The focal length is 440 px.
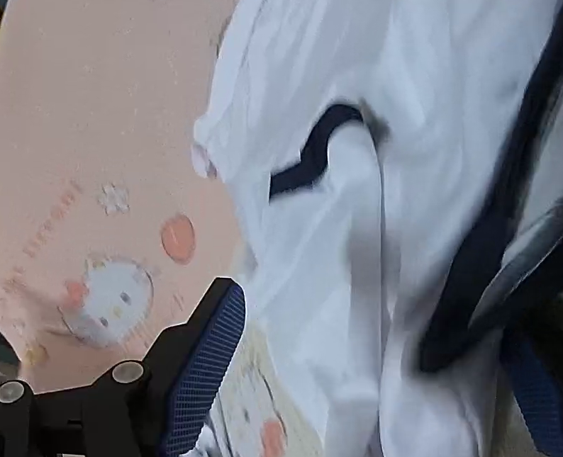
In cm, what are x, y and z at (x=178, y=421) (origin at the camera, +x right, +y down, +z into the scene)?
(-2.1, 3.8, 7.9)

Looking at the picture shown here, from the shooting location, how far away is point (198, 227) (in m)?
0.537

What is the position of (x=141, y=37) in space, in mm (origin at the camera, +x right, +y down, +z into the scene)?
(-181, -224, 482)

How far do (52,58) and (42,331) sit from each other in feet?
1.277

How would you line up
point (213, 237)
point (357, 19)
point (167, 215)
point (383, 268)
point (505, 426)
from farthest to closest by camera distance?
point (167, 215), point (213, 237), point (357, 19), point (383, 268), point (505, 426)

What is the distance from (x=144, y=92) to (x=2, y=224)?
34.7 cm

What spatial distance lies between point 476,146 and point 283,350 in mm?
124

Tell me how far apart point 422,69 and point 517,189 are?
6.0 cm

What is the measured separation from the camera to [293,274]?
20.0 centimetres

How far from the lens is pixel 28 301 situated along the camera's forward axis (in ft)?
2.045

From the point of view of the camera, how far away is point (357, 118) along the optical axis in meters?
0.170

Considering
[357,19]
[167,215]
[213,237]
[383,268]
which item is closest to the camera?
[383,268]

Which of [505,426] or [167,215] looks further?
[167,215]

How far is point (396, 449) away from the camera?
0.110m

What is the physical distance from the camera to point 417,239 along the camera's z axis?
0.421 feet

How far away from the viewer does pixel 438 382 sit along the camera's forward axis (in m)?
0.105

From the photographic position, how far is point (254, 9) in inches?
15.55

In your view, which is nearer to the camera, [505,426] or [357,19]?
[505,426]

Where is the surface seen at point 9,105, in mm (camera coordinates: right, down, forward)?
(-417, -159, 544)

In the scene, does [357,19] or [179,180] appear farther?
[179,180]

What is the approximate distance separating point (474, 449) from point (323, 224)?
109mm

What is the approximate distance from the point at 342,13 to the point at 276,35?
0.129m

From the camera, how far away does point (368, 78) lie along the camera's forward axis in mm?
169
